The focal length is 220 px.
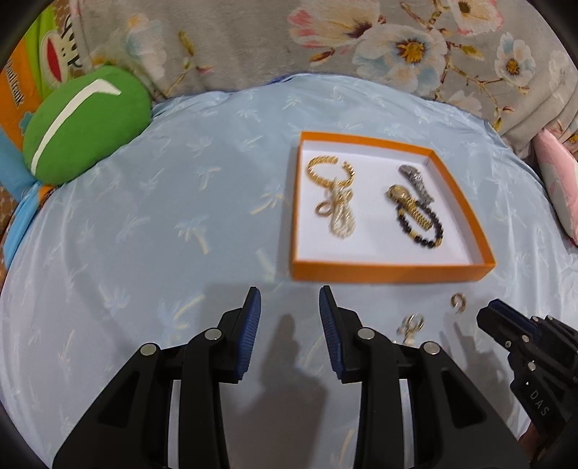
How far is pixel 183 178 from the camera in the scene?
26.2cm

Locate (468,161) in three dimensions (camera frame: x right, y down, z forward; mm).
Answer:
(332, -135, 295)

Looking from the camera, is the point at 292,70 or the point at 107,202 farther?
the point at 292,70

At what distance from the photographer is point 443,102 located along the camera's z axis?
0.388 meters

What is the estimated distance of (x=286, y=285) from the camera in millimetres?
176

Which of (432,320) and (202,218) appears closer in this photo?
(432,320)

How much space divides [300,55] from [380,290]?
46.1 cm

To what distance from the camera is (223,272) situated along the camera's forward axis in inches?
7.17

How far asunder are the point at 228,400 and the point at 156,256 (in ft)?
0.480

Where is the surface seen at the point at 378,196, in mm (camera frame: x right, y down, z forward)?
(105, -45, 243)

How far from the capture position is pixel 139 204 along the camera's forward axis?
234 millimetres

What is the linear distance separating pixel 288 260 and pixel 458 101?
0.594 meters

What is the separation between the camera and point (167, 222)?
216mm

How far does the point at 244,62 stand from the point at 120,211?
38.5cm

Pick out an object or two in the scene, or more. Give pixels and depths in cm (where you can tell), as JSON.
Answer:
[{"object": "pale bracelet", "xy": [341, 216]}, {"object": "green cushion", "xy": [86, 122]}, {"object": "gold chain bracelet", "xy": [328, 169]}, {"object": "silver watch", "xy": [415, 180], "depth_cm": 25.3}, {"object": "pink pillow", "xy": [556, 180]}, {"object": "gold watch", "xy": [410, 205], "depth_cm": 22.4}]

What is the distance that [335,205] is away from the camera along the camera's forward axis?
22.1cm

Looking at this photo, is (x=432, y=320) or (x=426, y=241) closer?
(x=432, y=320)

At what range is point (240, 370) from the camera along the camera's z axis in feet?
0.221
